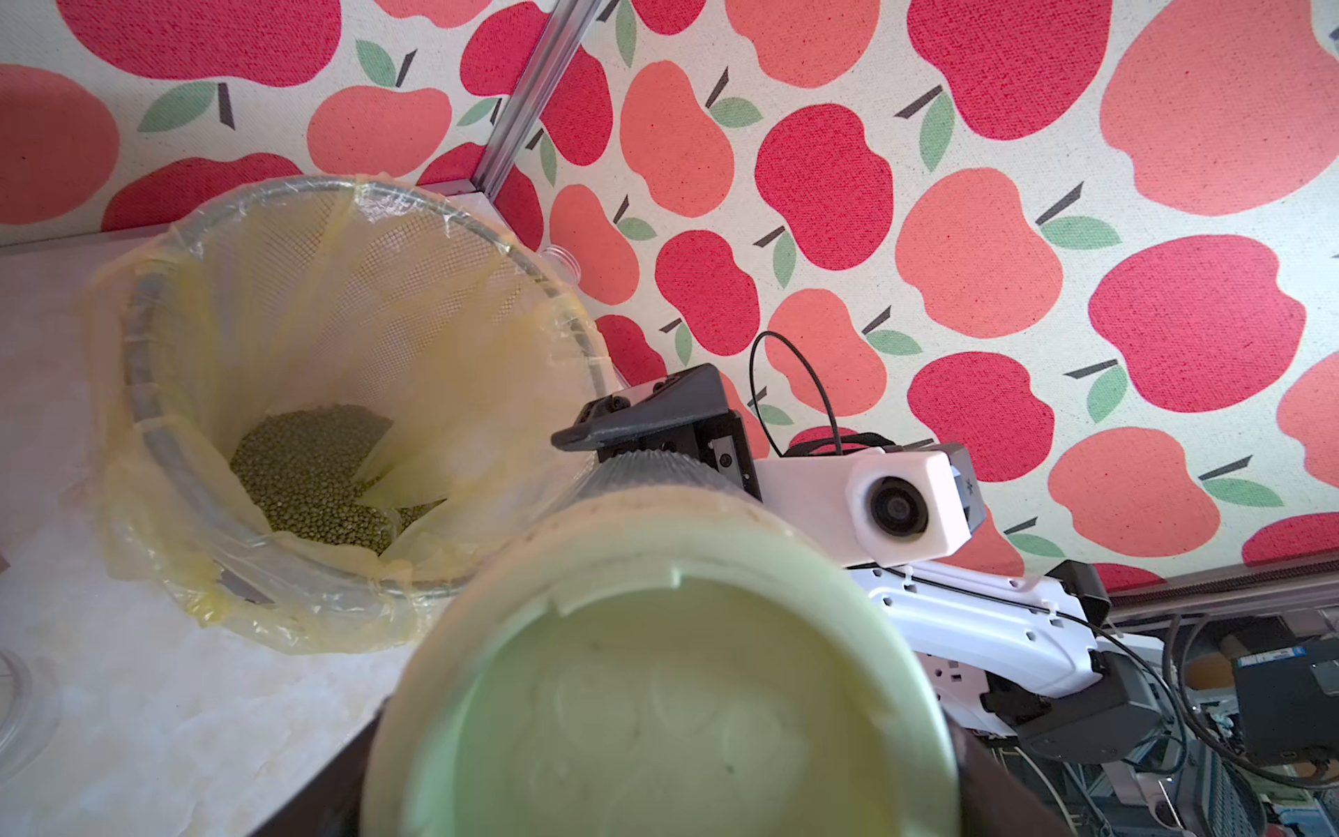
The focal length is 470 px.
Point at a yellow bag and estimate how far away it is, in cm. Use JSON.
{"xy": [318, 291], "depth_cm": 30.5}
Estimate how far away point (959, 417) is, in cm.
62.1
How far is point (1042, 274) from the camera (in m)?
0.516
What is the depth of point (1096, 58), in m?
0.431
